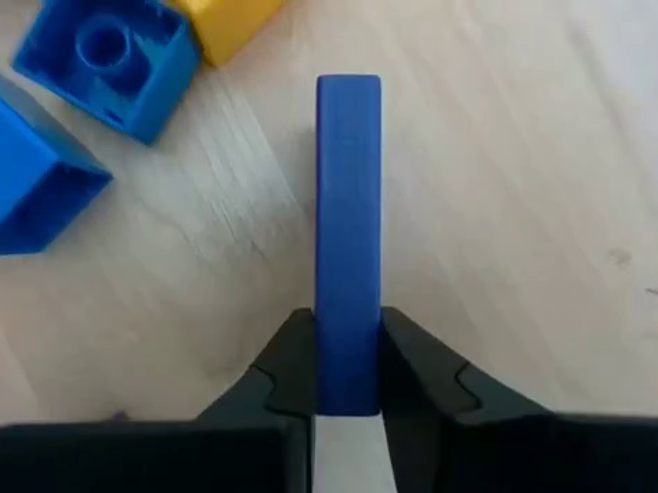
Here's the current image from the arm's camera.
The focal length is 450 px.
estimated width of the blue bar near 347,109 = 1.3 cm
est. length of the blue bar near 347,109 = 7.2 cm
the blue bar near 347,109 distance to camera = 9.5 cm
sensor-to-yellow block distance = 10.7 cm
